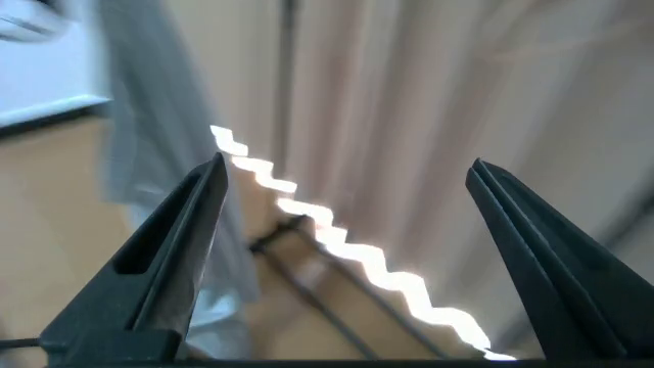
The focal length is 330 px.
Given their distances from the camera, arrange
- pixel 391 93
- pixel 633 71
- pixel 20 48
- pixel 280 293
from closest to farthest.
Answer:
pixel 633 71 → pixel 391 93 → pixel 280 293 → pixel 20 48

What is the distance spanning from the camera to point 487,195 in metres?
0.176

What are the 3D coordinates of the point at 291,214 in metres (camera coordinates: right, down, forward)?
(-0.122, 0.107, 1.268)

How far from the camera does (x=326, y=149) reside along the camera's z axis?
103.7 cm

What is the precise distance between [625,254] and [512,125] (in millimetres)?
348

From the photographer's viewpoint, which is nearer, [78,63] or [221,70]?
[221,70]

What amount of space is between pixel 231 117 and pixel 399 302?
2.934 ft

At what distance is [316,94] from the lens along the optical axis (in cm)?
95.2

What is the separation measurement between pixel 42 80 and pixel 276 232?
1.381m

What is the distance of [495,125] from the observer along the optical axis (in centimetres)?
69.1

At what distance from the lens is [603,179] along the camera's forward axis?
0.622 m

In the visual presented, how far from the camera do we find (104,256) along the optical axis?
3.619 feet

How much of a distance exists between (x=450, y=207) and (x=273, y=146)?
2.107 feet

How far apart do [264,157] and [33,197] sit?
2.929ft

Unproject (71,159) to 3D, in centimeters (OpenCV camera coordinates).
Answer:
(-107.8, -11.2, 140.1)

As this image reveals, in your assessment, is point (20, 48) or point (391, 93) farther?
point (20, 48)

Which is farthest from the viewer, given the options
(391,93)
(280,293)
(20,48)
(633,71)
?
(20,48)

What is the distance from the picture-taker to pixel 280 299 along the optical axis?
102.3cm

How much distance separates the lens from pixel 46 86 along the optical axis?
156.8cm

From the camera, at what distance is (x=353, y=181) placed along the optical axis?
1.046m

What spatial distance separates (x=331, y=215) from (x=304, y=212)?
4.53 inches

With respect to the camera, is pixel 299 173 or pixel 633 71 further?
pixel 299 173

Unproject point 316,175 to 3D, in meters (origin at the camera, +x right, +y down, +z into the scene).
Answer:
(-0.025, -0.037, 1.134)
